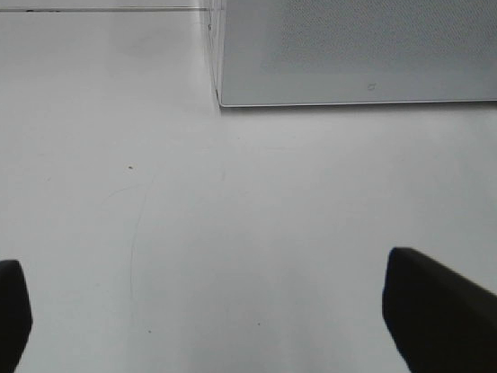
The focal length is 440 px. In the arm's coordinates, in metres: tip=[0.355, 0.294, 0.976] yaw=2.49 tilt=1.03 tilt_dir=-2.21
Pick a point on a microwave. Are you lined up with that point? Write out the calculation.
Microwave: at (290, 46)
Going straight down, the gripper lands: below the image
Offset right in the image: about 0.091 m
Offset up in the image: about 0.367 m
Image right, in the arm's axes = (cos(yaw), sin(yaw)) = (cos(2.49), sin(2.49)) = (-0.795, 0.606)
Image up, in the arm's axes = (-sin(yaw), cos(yaw)) = (-0.606, -0.795)
Move = offset right * image right + offset up * image up = 0.091 * (-0.795, 0.606) + 0.367 * (-0.606, -0.795) = (-0.295, -0.237) m
Goal = tip + move = (0.355, 0.294) + (-0.295, -0.237) = (0.060, 0.057) m
Length of the move = sqrt((-0.295)^2 + (-0.237)^2) = 0.378 m
Lined up (within 0.02 m)? 0.378 >= 0.02, so no
